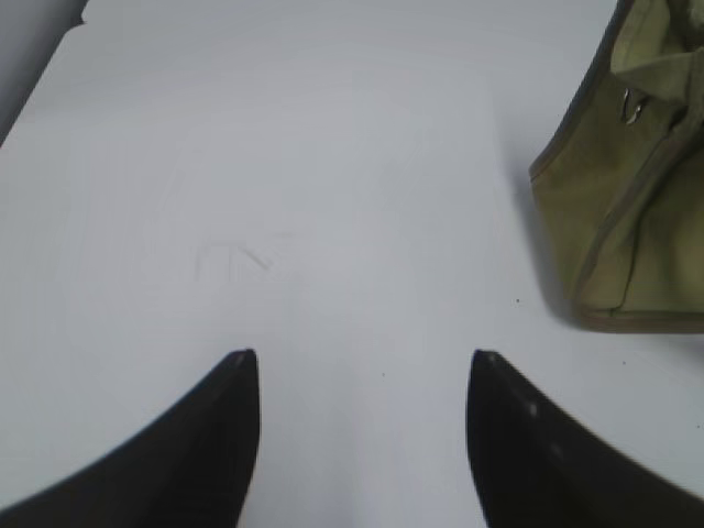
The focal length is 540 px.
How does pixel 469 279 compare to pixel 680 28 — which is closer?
pixel 680 28

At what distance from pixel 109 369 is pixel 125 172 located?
0.681ft

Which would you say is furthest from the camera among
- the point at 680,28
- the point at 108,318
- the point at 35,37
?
the point at 35,37

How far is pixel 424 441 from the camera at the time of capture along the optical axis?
35.5cm

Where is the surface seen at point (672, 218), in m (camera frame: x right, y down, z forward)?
(0.205, -0.020, 0.352)

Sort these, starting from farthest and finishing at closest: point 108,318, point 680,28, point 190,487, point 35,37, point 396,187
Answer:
1. point 35,37
2. point 396,187
3. point 108,318
4. point 680,28
5. point 190,487

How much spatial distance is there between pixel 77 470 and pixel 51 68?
472 mm

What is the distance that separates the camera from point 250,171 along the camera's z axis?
51.6cm

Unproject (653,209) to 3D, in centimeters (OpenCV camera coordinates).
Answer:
(19.4, -2.5, 35.4)

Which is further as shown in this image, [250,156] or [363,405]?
[250,156]

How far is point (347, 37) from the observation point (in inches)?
26.40

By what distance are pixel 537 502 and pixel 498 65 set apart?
62.5cm

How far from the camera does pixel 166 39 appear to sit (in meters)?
0.66

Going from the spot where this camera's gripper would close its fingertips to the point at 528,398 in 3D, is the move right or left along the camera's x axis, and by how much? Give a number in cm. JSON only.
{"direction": "right", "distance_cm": 2.8}

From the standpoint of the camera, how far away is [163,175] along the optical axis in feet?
1.68

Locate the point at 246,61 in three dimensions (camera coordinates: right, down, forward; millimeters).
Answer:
(-126, -219, 634)

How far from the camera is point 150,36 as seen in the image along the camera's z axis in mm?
664

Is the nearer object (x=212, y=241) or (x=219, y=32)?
(x=212, y=241)

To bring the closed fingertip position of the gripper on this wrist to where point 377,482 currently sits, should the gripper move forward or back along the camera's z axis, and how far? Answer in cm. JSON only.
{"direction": "forward", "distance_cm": 21.9}

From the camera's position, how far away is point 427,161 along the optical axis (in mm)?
529

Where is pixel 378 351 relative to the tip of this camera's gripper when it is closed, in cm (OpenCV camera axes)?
(1.6, 4.3, 27.7)

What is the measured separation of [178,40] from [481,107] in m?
0.37

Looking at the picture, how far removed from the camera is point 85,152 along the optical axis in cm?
53.0

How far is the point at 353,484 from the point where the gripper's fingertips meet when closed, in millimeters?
246

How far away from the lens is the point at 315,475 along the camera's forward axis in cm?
34.1

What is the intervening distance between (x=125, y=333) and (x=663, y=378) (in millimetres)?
391

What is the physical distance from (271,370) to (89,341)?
0.14m
